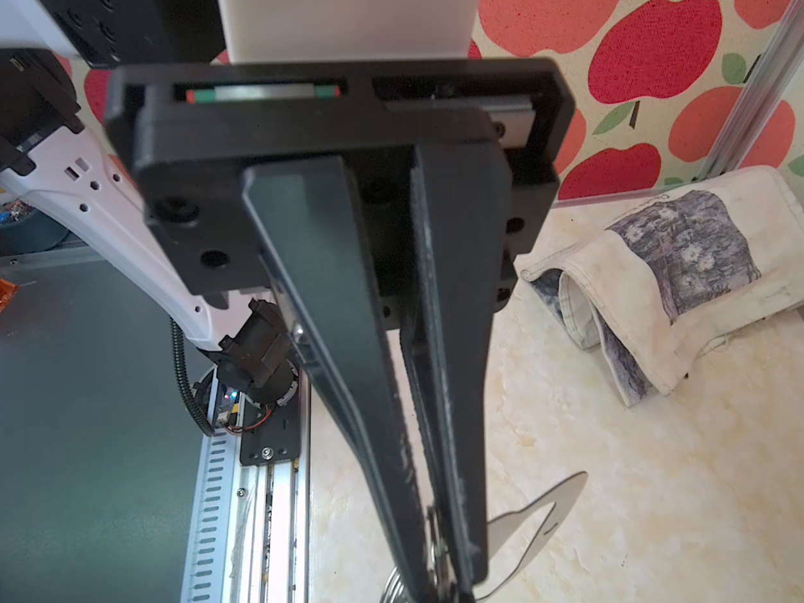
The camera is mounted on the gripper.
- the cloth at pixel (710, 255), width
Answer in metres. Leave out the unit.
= 0.211
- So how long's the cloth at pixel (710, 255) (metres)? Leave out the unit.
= 0.352
